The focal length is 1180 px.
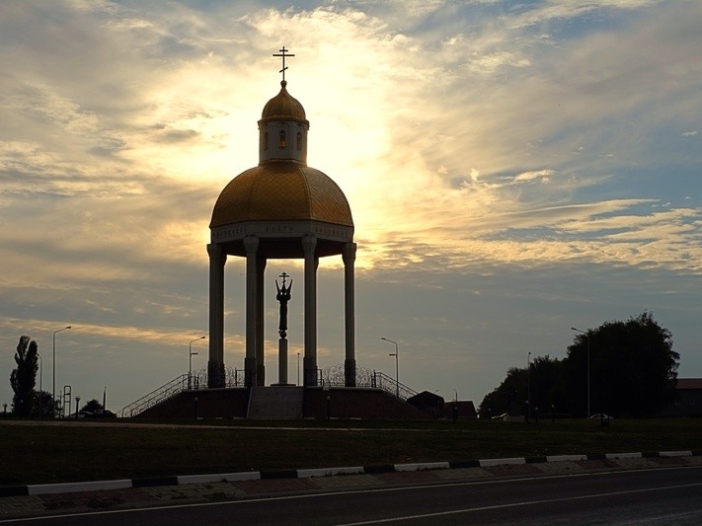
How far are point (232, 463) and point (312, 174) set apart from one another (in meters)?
47.5

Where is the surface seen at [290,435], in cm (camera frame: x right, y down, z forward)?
(-187, 536, 3673)

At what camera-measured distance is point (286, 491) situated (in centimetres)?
2335

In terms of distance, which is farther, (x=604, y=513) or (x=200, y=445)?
(x=200, y=445)

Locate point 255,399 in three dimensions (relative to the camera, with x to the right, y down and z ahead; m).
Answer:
(-5.51, 7.84, 68.15)

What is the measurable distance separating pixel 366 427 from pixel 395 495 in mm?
27051

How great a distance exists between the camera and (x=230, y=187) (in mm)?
73466

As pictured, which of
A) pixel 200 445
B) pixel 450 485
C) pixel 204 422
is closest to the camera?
pixel 450 485

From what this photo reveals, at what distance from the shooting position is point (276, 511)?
1950 centimetres

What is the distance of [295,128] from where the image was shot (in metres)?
75.6

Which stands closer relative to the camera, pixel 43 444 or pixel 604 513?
pixel 604 513

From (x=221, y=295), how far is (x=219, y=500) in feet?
171

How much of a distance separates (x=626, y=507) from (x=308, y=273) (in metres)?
51.6

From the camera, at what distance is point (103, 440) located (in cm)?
3052

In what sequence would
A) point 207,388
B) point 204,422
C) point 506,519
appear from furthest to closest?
1. point 207,388
2. point 204,422
3. point 506,519

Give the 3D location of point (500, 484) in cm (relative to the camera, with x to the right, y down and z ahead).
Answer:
(324, 480, 2572)

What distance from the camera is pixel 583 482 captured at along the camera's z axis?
86.1ft

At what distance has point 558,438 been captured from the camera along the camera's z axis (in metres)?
40.5

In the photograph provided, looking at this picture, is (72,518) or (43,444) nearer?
(72,518)

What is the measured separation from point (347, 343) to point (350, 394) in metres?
4.37

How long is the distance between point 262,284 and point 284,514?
57.2m

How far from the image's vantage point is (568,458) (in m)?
32.5

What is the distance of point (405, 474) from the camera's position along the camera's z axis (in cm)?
2737
